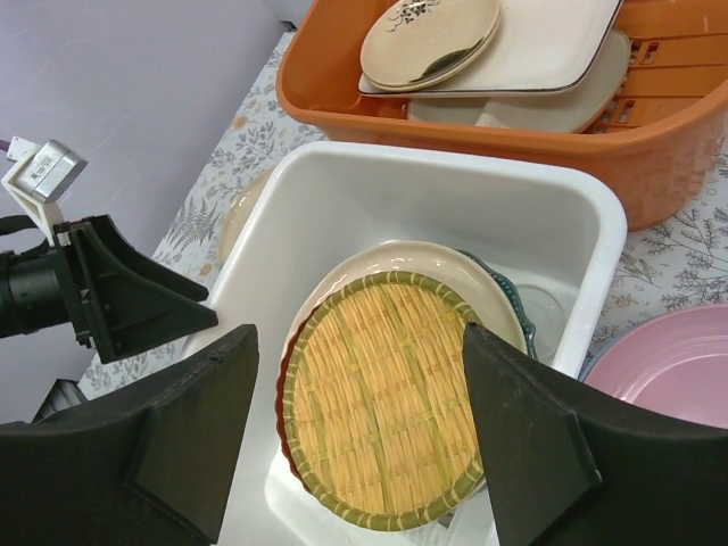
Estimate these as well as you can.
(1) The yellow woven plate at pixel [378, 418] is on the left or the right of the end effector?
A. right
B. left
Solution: A.
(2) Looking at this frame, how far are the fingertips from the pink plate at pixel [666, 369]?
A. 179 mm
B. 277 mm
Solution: B.
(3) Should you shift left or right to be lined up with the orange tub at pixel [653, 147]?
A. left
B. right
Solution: B.
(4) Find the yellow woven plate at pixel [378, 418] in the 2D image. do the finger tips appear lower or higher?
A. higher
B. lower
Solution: A.
